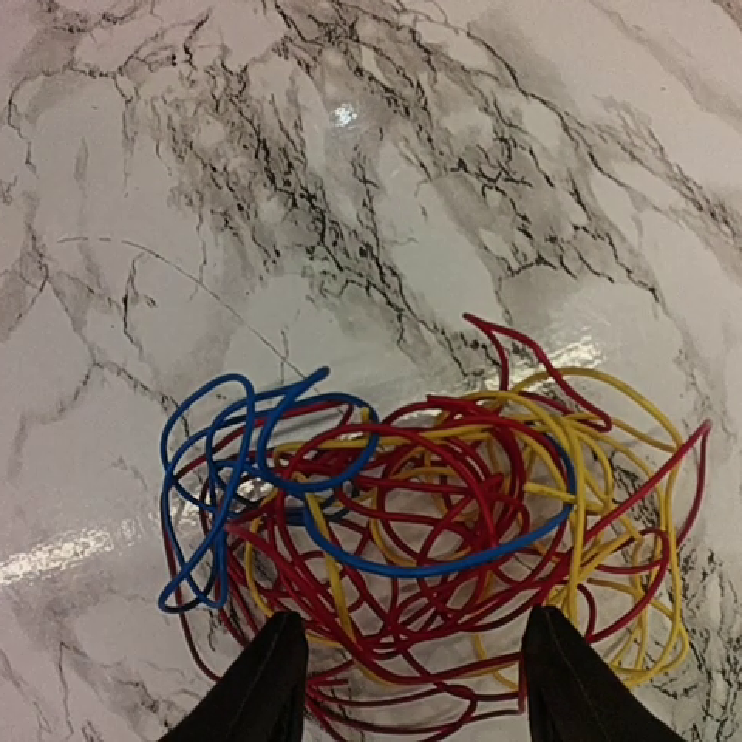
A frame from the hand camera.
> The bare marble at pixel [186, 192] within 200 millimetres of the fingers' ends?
yes
